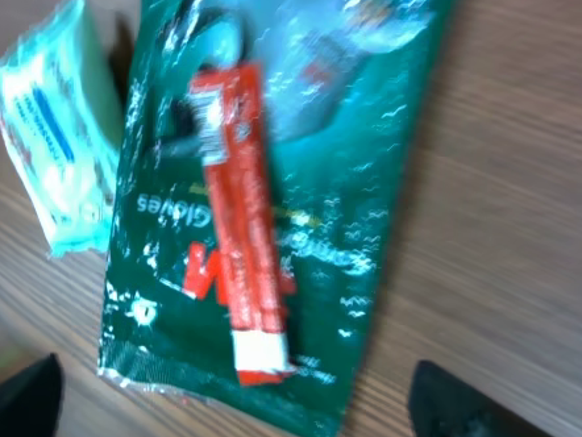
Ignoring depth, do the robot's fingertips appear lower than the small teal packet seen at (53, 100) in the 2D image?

yep

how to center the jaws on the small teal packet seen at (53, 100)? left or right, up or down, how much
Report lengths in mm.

left 93 millimetres, up 39 millimetres

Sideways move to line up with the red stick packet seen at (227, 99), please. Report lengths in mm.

left 4 millimetres

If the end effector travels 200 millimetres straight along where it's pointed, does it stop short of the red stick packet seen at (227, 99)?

nope

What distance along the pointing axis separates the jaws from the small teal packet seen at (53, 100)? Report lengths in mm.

148 millimetres

